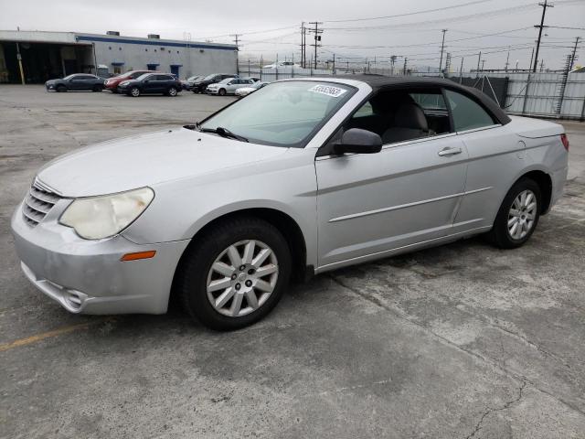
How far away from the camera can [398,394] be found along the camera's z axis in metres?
2.48

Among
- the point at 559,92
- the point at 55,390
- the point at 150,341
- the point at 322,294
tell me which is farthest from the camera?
the point at 559,92

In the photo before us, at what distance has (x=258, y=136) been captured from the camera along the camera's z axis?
3463mm

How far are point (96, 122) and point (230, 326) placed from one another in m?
14.3

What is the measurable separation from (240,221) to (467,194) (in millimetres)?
2068

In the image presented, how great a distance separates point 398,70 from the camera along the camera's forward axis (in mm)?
43438

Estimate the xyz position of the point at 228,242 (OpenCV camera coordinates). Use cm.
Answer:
(-38, 14, 281)

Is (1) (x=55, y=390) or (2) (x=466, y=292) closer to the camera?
(1) (x=55, y=390)

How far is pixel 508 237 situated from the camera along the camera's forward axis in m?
4.46

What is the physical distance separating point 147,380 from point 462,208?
2.77m

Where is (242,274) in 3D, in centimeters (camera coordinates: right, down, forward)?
(-30, 34, 294)

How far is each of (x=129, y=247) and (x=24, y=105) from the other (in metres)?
22.5

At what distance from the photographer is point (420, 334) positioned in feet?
9.98

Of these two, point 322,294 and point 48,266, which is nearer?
point 48,266

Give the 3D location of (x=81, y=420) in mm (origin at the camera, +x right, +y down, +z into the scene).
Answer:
(-986, 939, 2248)

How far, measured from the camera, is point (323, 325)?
314cm

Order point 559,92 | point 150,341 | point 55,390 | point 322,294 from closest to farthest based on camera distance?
1. point 55,390
2. point 150,341
3. point 322,294
4. point 559,92

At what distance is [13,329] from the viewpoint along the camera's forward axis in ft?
9.81

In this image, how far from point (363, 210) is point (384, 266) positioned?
916 mm

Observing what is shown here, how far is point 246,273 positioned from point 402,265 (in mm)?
1714

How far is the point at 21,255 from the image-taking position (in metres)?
2.90

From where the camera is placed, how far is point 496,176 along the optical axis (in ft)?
13.4

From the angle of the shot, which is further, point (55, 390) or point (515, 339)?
point (515, 339)
